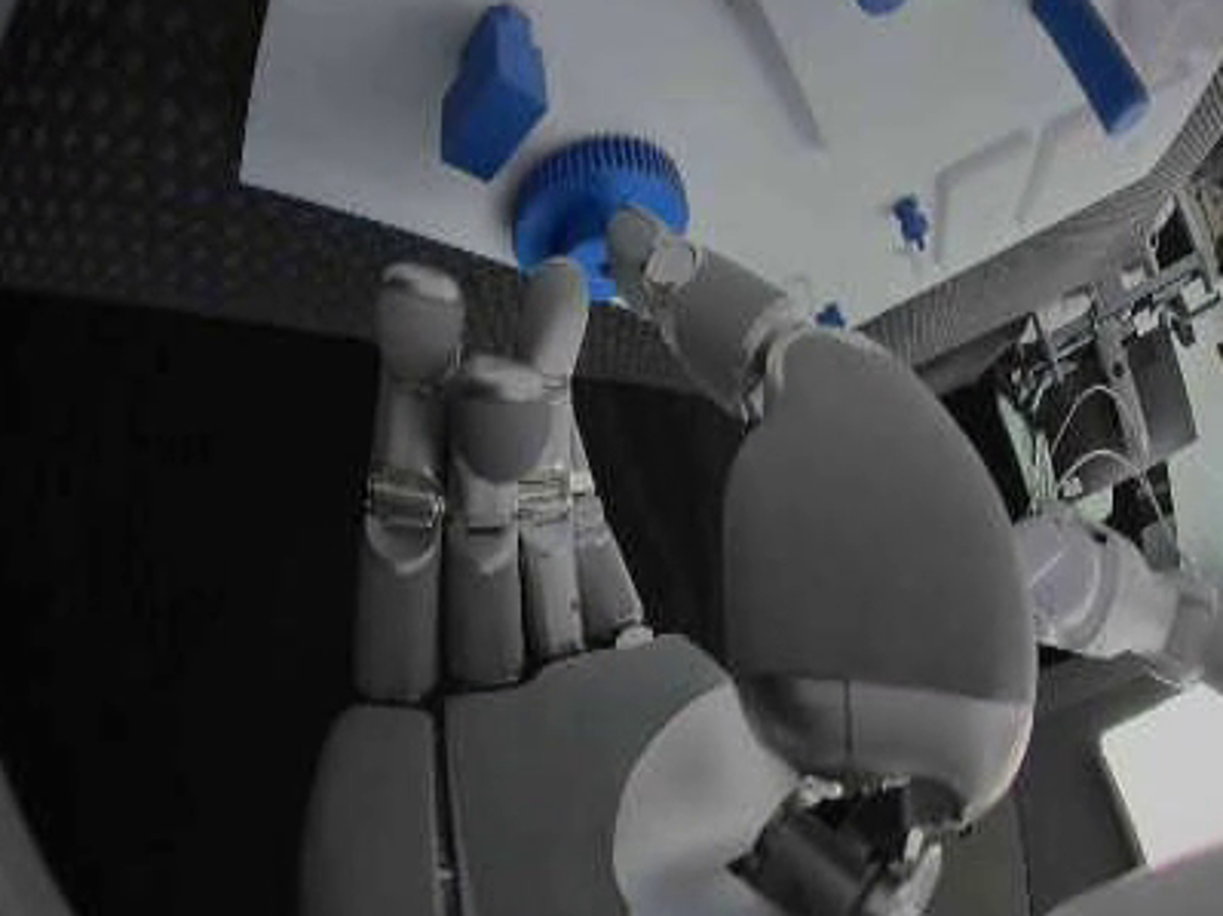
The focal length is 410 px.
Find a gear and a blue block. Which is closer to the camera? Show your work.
Gear: pixel (602, 200), depth ≈ 11.5 cm
Blue block: pixel (491, 96), depth ≈ 6.2 cm
Compare the depths: 6.2 < 11.5
Closer to the camera: blue block
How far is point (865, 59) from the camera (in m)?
0.090
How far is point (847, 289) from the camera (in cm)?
26.3
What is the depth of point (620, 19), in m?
0.080
